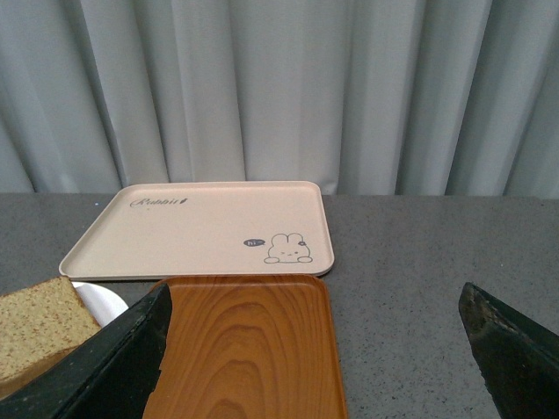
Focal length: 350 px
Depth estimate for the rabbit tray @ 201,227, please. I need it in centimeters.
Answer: Approximately 57 cm
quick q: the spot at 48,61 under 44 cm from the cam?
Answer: No
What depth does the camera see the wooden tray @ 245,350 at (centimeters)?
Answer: Approximately 36 cm
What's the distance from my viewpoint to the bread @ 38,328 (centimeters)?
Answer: Approximately 32 cm
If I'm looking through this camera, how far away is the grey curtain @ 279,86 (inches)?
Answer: Approximately 23 in
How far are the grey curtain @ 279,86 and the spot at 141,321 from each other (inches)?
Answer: Approximately 22 in
